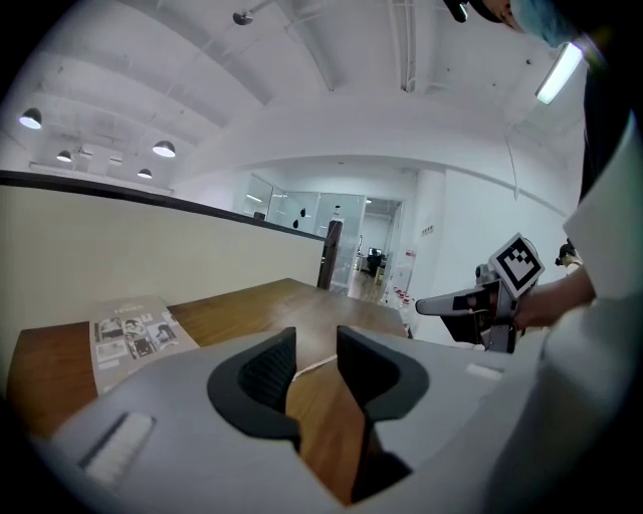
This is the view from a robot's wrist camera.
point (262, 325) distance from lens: 0.356 metres
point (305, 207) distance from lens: 4.004 metres
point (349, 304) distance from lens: 0.621 metres
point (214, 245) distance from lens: 0.409 metres
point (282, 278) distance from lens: 0.813 metres
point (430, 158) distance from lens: 1.408 metres
